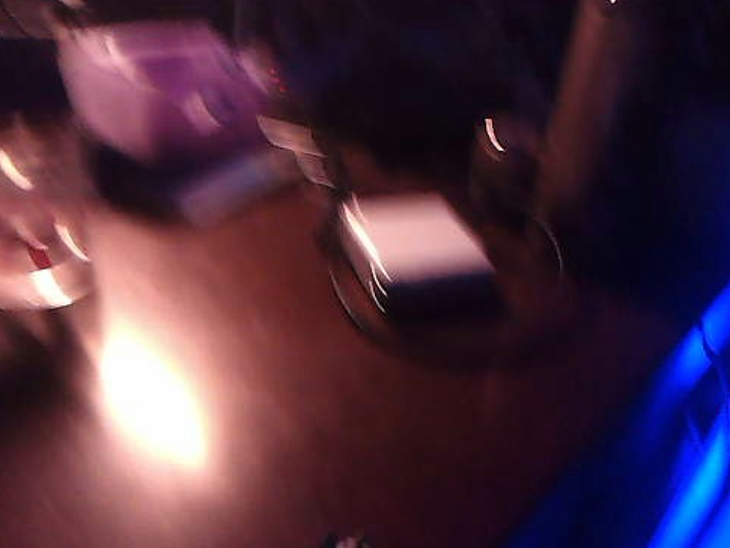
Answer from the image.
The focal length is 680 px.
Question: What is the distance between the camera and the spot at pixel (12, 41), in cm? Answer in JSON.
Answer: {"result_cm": 35.6}

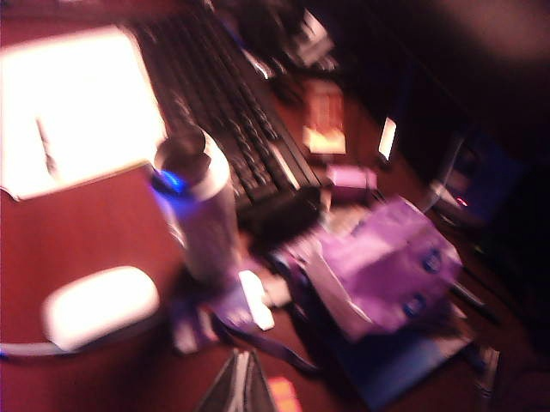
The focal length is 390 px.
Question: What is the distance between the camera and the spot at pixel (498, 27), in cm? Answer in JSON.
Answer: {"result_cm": 37.2}

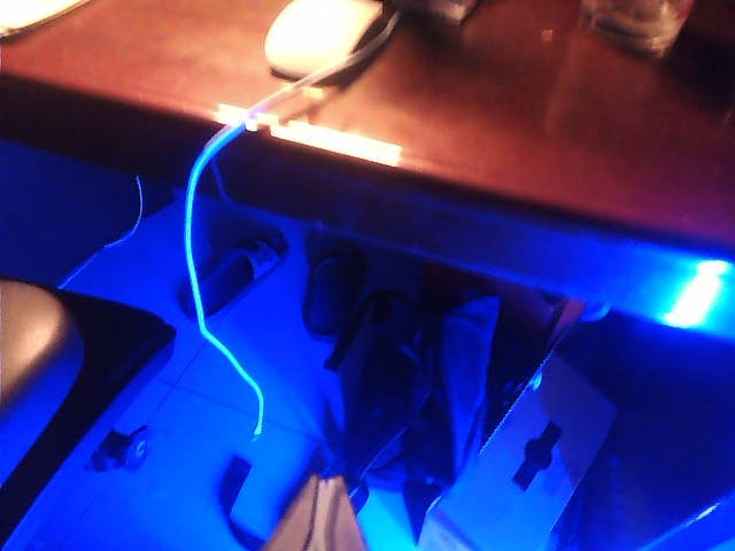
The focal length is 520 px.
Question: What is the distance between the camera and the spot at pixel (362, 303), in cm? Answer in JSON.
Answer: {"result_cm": 120.7}

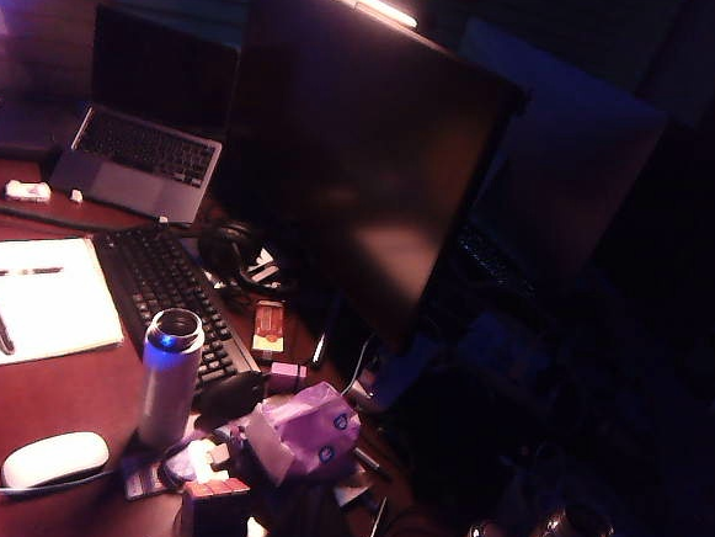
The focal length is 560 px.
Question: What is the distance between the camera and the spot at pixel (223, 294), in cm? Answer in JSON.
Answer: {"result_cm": 105.2}

